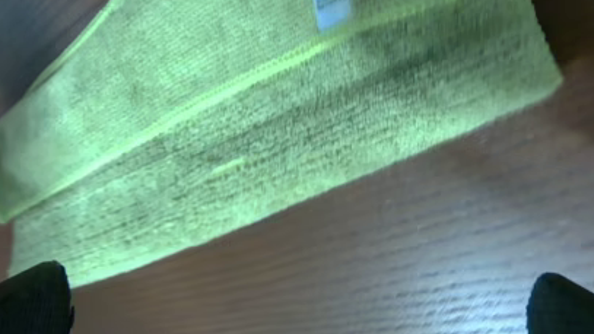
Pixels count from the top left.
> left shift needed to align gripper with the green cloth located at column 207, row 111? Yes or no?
Yes
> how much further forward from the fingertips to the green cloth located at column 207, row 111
Approximately 10.8 centimetres
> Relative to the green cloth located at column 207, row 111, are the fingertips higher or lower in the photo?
Lower
